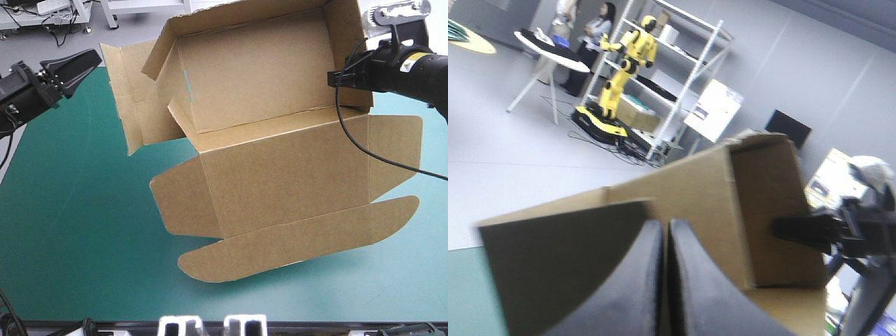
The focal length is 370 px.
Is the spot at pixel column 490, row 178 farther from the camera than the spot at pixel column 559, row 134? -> no
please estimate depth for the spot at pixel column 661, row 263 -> 0.1m
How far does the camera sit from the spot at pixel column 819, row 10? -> 4.2m
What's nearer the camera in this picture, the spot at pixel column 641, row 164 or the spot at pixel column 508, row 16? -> the spot at pixel column 641, row 164
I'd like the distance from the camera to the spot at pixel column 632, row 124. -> 4.9m
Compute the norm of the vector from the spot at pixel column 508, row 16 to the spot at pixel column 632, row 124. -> 2.4m
